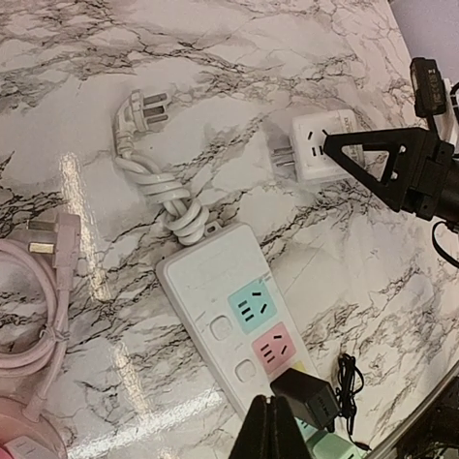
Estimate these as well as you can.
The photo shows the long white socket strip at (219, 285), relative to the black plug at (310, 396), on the left.
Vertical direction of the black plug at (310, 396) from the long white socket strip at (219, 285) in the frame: down
